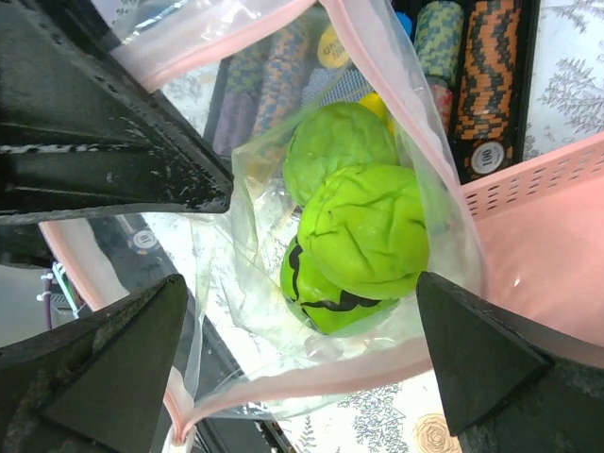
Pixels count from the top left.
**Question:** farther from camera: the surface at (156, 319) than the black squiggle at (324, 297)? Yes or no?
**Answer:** No.

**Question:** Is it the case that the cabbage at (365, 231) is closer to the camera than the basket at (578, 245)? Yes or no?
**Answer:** Yes.

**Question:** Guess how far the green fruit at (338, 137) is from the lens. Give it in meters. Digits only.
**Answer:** 0.236

